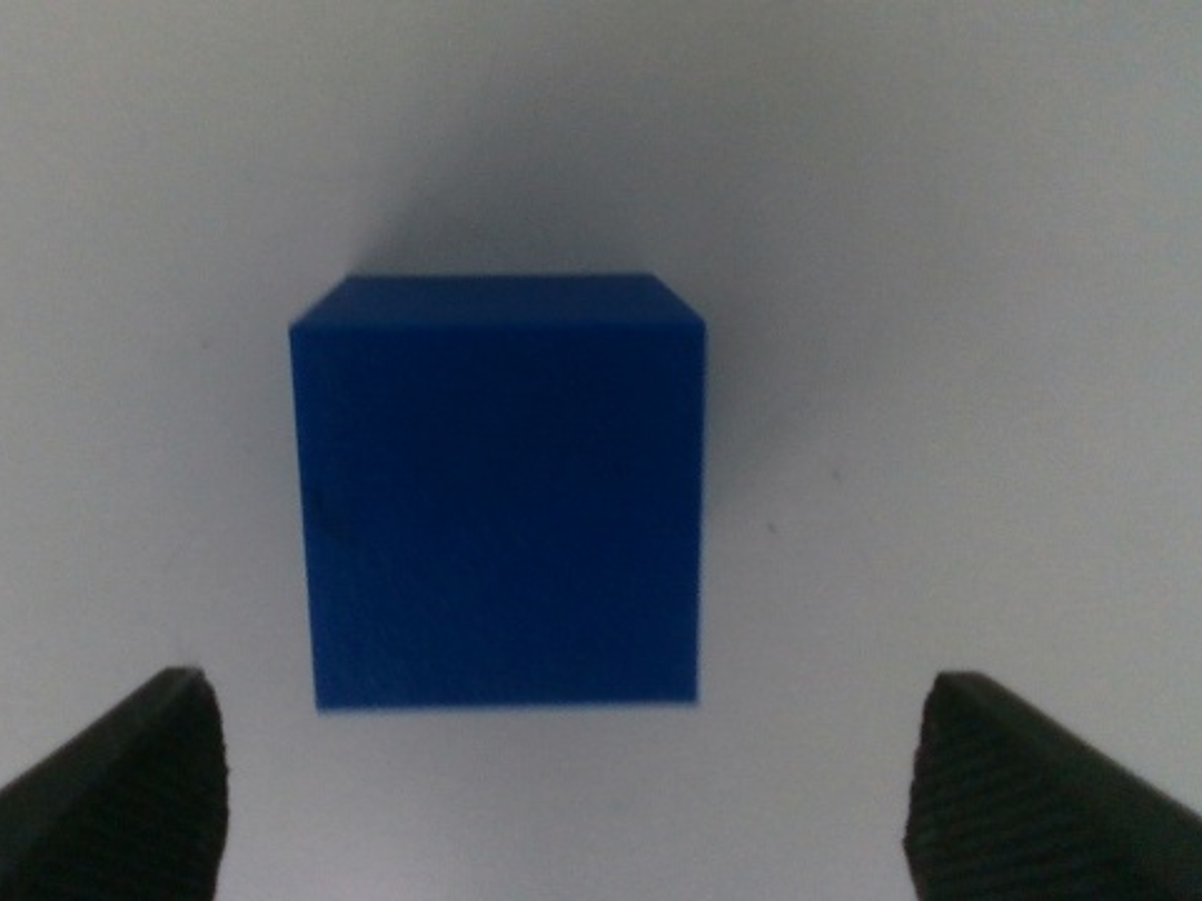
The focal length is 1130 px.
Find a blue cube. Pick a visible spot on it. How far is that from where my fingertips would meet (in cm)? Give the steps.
Where the fingertips would meet: at (563, 761), depth ≈ 11.9 cm
Blue cube: at (502, 389), depth ≈ 12.9 cm
Ahead = object depth − fingertip depth = 12.9 − 11.9 = 1.0 cm
Right of the fingertips ≈ -0.6 cm
Down from the fingertips ≈ -4.0 cm
Total distance = √(ahead² + right² + down²) = √(1.0² + (-0.6)² + (-4.0)²) = 4.2 cm
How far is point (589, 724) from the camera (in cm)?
19.3
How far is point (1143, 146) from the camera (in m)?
0.171
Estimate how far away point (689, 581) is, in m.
0.134
